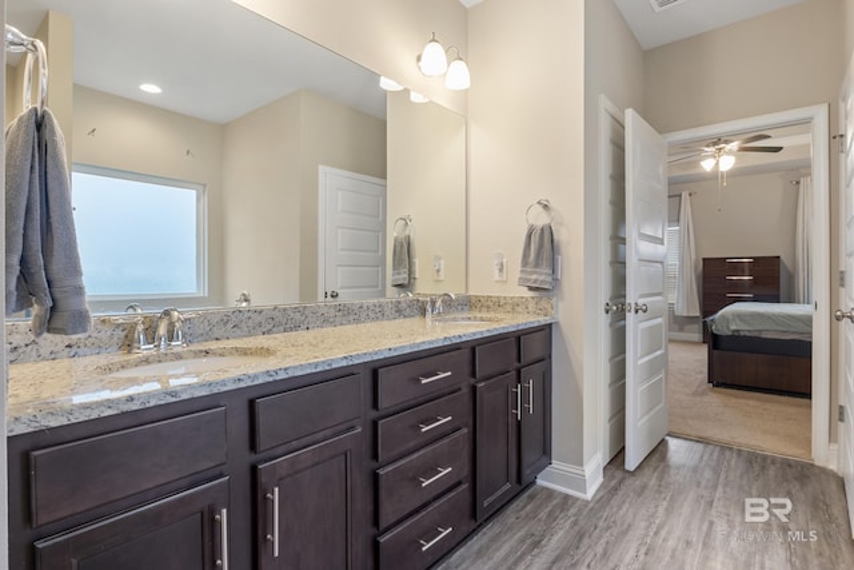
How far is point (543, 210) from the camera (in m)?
2.37
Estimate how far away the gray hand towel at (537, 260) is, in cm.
230.7
